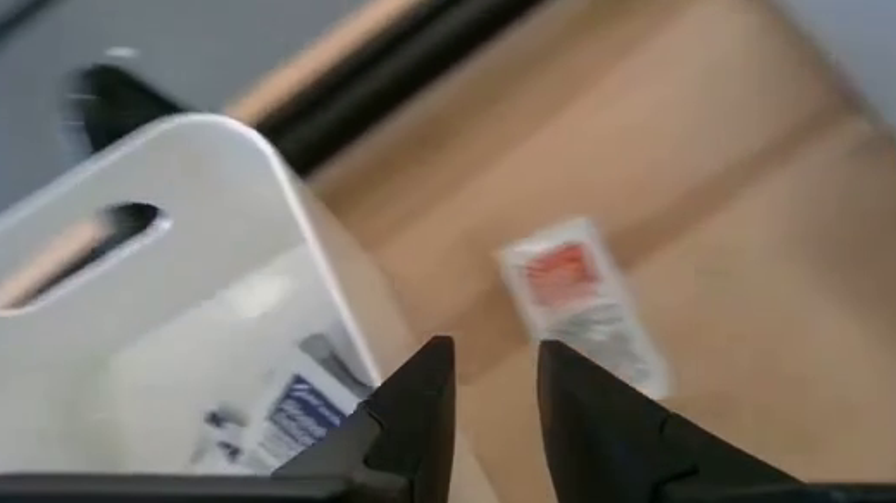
(1) How far past the fingertips, in the pointing direction, is the red-marked packet at pixel 576,295? No need to be exact.
Solution: Around 69 millimetres.
(2) Operator question: is the red-marked packet at pixel 576,295 to the gripper's left in this view?
Solution: No.
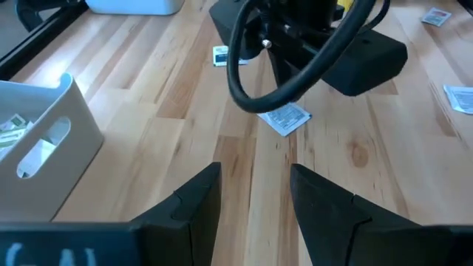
(3) How far past the fingertips, in the pointing direction, is the small white square at pixel 285,117? No need to be exact.
Solution: Around 181 millimetres.
(4) Operator question: is the small white square at pixel 285,117 to the gripper's left in this view?
Solution: No.
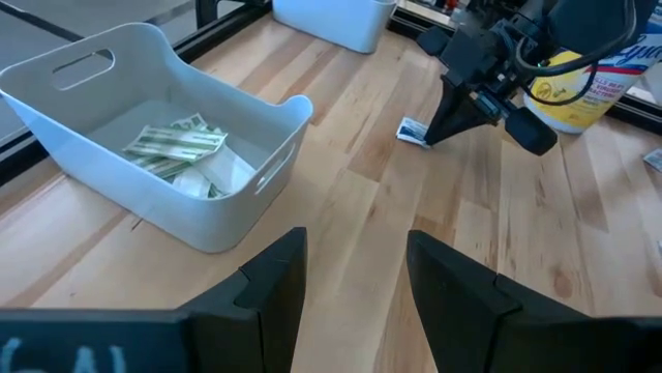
(5) How far past the fingertips, in the pointing direction, is the bin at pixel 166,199? No need to be exact.
Solution: Around 105 millimetres.
(6) Operator question: is the bin to the gripper's left in this view?
Solution: Yes.
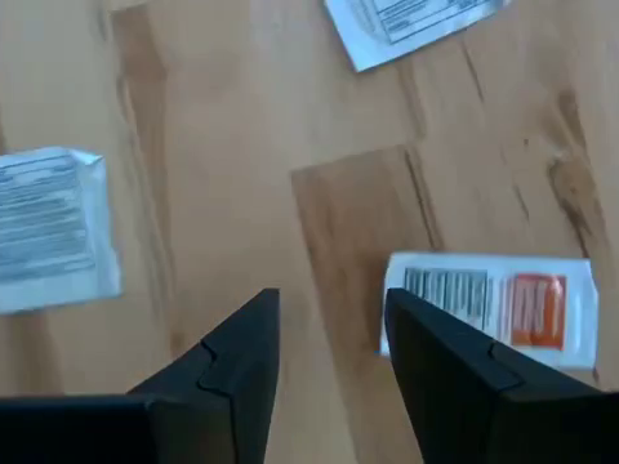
(7) How far past the fingertips, in the pointing direction, is the barcode at pixel 453,290? No need to be exact.
Solution: Around 17 millimetres.
(8) Operator question: is the barcode at pixel 453,290 to the gripper's left in this view?
Solution: No.
